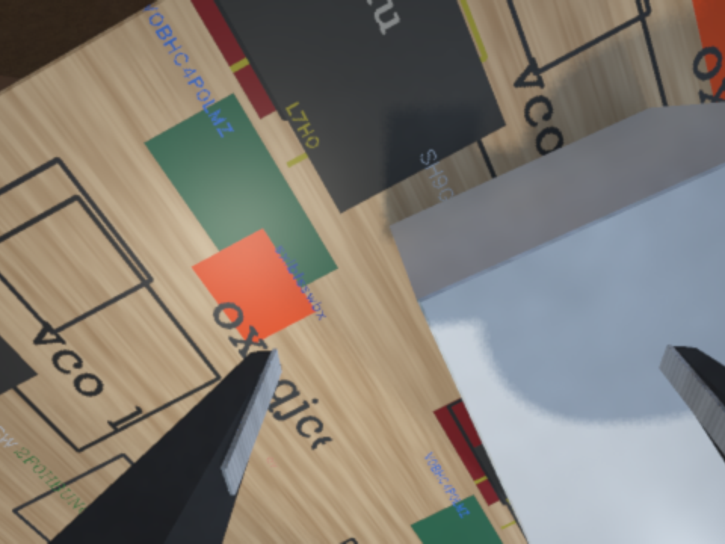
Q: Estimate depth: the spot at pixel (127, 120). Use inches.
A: 7.4 in
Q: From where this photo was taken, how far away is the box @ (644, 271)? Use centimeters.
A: 11.2 cm
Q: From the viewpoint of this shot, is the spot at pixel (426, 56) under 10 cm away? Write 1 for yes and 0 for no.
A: 0
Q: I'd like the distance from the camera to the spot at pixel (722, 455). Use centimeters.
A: 7.7 cm
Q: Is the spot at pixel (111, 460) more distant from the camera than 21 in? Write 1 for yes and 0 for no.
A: 0
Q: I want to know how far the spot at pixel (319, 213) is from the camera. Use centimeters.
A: 20.2 cm
